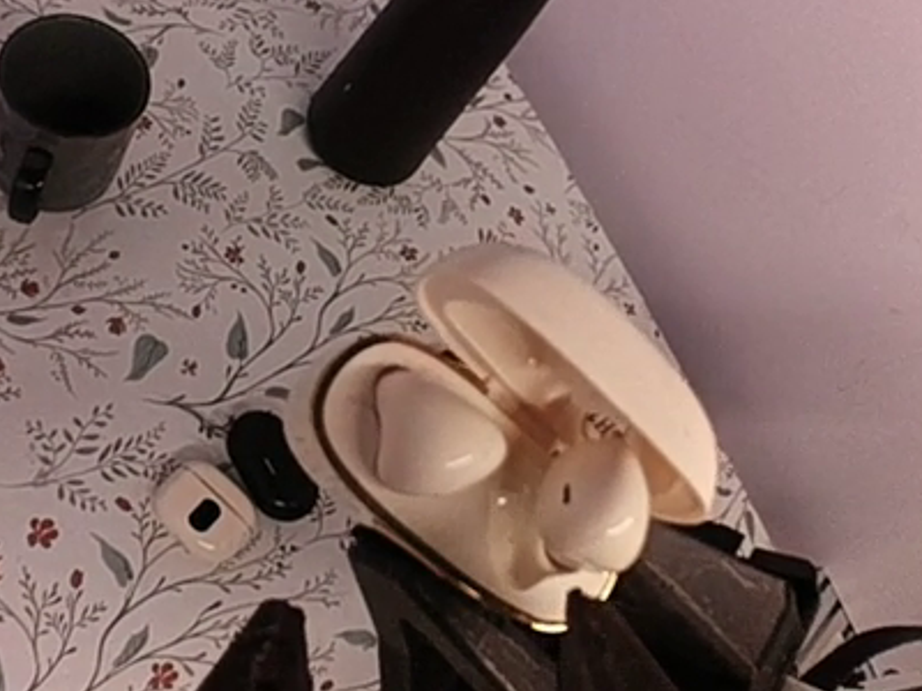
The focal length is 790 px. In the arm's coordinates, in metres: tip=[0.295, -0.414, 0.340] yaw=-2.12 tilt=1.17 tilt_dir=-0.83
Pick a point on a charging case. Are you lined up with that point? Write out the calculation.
Charging case: at (510, 434)
Spot straight below the gripper: (70, 678)
Error right in the image ≈ 0.004 m
Error up in the image ≈ 0.025 m
Image right, in the arm's axes = (cos(yaw), sin(yaw)) = (cos(-2.12), sin(-2.12)) = (-0.522, -0.853)
Image up, in the arm's axes = (-sin(yaw), cos(yaw)) = (0.853, -0.522)
Move = error right · image right + error up · image up = 0.004 · (-0.522, -0.853) + 0.025 · (0.853, -0.522) = (0.019, -0.016) m
Goal = tip + move = (0.295, -0.414) + (0.019, -0.016) = (0.314, -0.430) m
Distance to move = √(0.019² + (-0.016)²) = 0.025 m
Lined up (within 0.02 m)? 0.025 ≥ 0.02, so no
